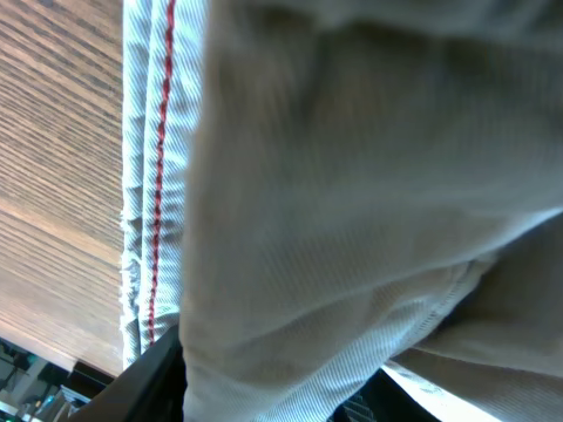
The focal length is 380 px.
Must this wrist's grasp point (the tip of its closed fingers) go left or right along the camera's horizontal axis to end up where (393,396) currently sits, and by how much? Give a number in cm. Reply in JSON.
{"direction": "right", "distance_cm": 2.4}

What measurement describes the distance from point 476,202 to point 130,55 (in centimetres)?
7.0

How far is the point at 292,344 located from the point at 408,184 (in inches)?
1.49

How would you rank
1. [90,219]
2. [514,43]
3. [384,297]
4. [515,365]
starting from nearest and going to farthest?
[514,43] → [384,297] → [515,365] → [90,219]

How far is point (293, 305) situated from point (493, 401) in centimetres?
7.4

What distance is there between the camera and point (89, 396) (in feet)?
0.917

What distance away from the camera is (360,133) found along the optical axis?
6.2 cm

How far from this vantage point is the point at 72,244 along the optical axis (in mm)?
143

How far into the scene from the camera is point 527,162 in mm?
64

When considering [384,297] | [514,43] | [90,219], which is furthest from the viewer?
[90,219]

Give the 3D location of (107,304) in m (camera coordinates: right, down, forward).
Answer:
(-0.083, 0.044, 0.176)

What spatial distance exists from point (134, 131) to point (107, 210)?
4.4cm

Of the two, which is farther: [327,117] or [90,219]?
[90,219]

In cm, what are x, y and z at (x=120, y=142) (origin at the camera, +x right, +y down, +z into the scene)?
(-4.0, -1.7, 9.3)

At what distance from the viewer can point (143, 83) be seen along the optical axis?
0.245 feet

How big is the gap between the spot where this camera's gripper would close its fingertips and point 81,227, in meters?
0.079

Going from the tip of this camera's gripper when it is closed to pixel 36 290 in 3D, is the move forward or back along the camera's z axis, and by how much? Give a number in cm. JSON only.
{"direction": "forward", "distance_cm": 10.0}

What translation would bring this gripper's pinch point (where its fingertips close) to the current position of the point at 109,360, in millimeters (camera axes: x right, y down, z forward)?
(-110, 67, 156)

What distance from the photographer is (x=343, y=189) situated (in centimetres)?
6.8

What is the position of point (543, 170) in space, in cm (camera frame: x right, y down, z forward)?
(4.3, -0.7, 6.5)

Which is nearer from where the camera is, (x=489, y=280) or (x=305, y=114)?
(x=305, y=114)

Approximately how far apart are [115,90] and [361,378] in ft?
0.255

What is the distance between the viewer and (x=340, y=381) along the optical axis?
79mm

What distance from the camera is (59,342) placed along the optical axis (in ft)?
0.860

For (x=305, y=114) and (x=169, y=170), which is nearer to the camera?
(x=305, y=114)

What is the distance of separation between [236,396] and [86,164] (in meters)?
0.074

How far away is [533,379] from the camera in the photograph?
0.104 metres
